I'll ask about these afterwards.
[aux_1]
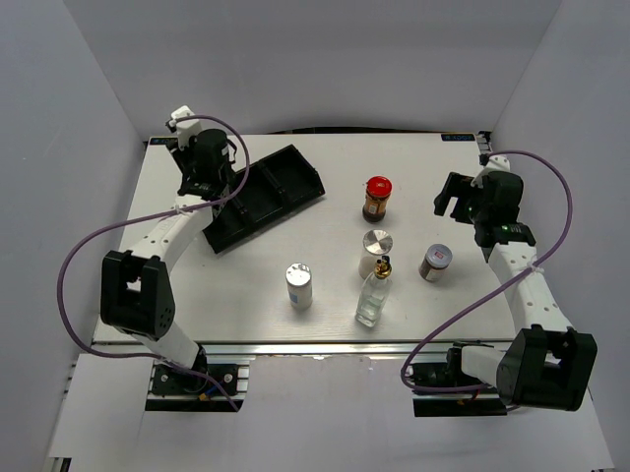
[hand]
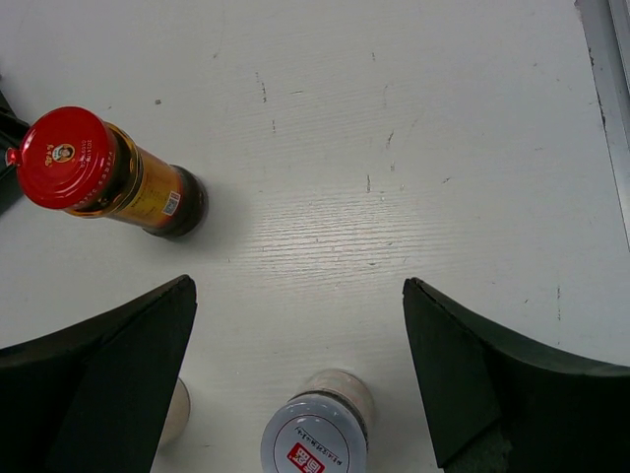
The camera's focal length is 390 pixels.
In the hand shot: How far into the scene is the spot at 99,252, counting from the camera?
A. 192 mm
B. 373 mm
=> B. 373 mm
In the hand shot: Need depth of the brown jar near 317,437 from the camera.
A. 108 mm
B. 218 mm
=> B. 218 mm
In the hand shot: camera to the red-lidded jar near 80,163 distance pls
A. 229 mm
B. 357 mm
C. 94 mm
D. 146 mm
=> A. 229 mm
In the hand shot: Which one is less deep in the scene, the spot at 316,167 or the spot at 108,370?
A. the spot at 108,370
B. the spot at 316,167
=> A. the spot at 108,370
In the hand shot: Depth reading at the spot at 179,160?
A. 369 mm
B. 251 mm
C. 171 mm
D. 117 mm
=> A. 369 mm
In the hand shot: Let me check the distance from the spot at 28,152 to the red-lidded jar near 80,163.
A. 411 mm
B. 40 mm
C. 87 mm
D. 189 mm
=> B. 40 mm
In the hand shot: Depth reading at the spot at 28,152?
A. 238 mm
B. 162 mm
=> A. 238 mm
